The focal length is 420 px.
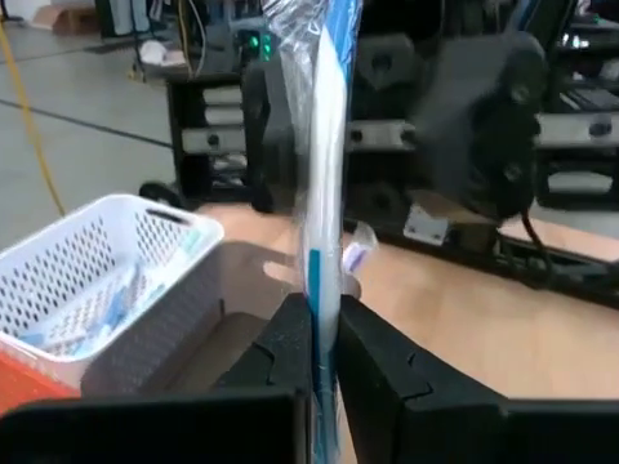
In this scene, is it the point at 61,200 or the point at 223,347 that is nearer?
the point at 223,347

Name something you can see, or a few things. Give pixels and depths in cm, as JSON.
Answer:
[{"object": "wrapped blue toothbrush", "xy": [325, 155], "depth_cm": 9.5}]

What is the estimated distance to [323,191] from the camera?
95 mm

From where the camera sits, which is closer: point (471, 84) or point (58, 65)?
point (471, 84)

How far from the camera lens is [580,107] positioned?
0.149 metres

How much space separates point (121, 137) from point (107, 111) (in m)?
0.564

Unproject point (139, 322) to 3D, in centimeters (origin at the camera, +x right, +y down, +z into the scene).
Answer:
(-12.2, 6.5, 29.2)

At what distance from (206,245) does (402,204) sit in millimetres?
258

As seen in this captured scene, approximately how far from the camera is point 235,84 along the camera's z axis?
17.5 cm

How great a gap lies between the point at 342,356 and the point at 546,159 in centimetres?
11.9

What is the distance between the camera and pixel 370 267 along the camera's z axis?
503 millimetres

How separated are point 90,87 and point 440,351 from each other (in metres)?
4.266

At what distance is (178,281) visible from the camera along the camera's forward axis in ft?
1.068

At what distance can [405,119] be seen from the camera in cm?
15.6

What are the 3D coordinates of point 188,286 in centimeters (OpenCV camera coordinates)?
(-10.1, 4.6, 34.2)

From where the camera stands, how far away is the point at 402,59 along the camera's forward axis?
0.153m

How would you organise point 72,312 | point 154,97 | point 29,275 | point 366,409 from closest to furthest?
1. point 366,409
2. point 29,275
3. point 72,312
4. point 154,97

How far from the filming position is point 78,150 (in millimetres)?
2619
